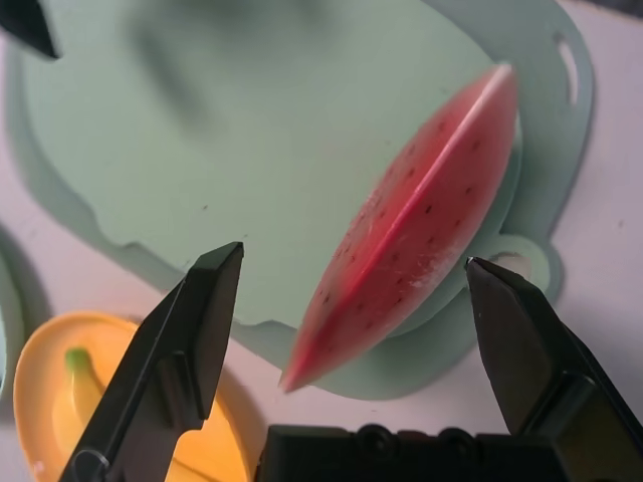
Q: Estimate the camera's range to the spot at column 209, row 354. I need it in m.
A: 0.092
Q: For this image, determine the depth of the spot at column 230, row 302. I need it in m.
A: 0.112
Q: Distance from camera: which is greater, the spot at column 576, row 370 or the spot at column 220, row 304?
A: spot at column 220, row 304
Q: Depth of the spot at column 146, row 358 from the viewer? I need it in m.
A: 0.077
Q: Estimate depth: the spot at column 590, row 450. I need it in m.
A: 0.073
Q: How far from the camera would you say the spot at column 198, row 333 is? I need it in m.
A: 0.084
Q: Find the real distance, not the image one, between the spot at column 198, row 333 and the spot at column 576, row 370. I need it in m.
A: 0.076
